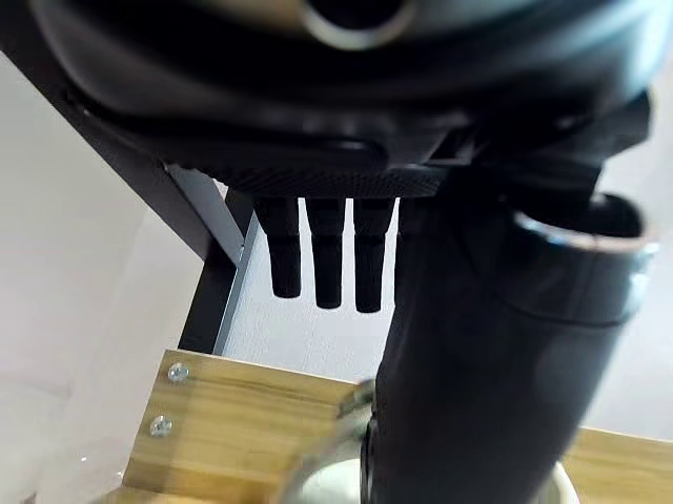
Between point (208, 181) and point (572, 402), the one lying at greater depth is point (208, 181).
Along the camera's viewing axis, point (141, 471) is 14 centimetres out.
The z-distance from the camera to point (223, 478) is 14 centimetres.
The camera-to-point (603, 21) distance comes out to 4 centimetres.
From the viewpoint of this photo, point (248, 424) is 15 centimetres away.
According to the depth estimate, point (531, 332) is 5 centimetres from the camera.
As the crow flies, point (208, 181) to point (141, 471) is 13 centimetres.
